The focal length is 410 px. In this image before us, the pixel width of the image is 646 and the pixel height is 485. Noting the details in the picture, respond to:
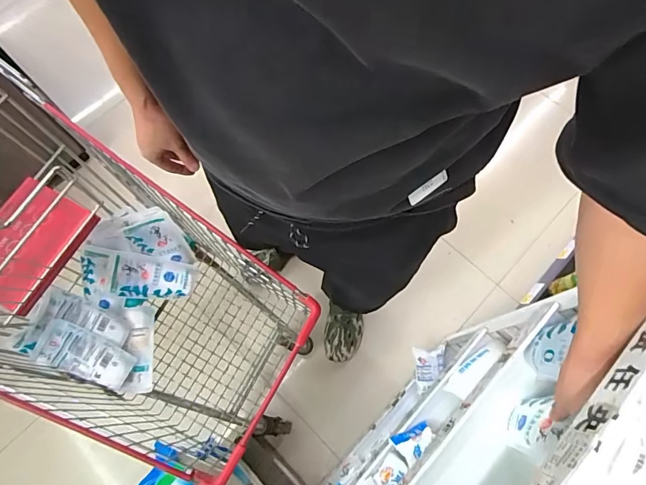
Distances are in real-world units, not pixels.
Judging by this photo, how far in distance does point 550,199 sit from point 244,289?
43.39 inches

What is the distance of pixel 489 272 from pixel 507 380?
0.804 metres

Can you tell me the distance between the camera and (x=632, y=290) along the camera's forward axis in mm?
402

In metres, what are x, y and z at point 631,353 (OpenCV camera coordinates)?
(0.298, 0.107, 0.397)

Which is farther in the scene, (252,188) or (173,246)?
(173,246)

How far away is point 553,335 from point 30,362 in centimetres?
102.4

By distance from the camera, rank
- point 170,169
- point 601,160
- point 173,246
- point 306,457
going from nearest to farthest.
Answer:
point 601,160, point 170,169, point 173,246, point 306,457

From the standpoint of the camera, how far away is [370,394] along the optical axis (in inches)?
53.11

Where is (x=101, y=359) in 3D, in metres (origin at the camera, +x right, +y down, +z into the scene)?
(-0.489, 0.259, 0.906)

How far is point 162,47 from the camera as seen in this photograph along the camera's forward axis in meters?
0.271

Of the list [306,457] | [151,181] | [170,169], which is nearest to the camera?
[170,169]

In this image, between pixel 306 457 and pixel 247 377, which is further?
pixel 306 457

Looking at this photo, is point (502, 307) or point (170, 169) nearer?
point (170, 169)

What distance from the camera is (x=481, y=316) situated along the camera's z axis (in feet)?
4.603

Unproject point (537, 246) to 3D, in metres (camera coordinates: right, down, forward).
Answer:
(0.747, 0.015, 1.425)

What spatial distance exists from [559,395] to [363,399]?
3.022 feet

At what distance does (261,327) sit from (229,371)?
12.2 centimetres

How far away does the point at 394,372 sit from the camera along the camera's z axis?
1356 mm

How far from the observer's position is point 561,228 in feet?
4.649

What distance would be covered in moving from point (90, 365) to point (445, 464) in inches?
29.63

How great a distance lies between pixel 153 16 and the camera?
25.7 centimetres

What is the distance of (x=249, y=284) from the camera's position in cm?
101.3

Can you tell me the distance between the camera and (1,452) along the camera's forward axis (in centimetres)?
131.6
